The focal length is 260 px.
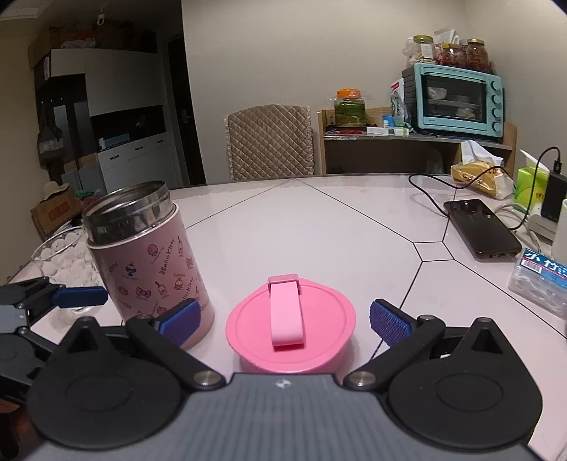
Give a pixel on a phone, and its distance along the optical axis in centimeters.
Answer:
[482,231], 27.5 centimeters

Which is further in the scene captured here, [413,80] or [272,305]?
[413,80]

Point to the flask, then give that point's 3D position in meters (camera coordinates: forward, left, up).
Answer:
(149, 270), at (0.161, 0.091, -0.021)

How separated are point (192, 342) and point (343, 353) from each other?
4.74 inches

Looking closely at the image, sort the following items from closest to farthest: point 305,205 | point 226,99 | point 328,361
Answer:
point 328,361 < point 305,205 < point 226,99

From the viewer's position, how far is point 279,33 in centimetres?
103.7

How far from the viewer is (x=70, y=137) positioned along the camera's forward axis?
1.629 meters

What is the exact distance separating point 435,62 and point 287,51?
716 millimetres

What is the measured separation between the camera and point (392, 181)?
20.77 inches

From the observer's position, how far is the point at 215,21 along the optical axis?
103.4 centimetres

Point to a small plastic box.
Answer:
(542, 280)

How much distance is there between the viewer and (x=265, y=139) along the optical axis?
117.7 cm

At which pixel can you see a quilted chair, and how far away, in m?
[269, 142], 1.179 m

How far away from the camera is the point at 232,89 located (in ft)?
4.002

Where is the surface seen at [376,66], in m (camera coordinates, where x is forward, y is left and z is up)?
(1.030, -0.448, 0.836)

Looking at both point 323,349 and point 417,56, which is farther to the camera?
point 417,56

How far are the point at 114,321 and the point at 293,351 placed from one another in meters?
0.204

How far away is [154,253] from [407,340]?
0.156 metres

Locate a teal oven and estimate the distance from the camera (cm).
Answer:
(457, 99), 81.5 cm

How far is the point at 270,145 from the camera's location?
1.184 metres

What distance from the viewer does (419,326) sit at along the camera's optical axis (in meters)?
0.088

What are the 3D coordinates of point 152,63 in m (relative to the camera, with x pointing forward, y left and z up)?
(2.214, 1.492, 1.975)

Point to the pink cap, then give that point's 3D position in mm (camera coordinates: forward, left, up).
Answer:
(291, 326), at (154, -4, -54)
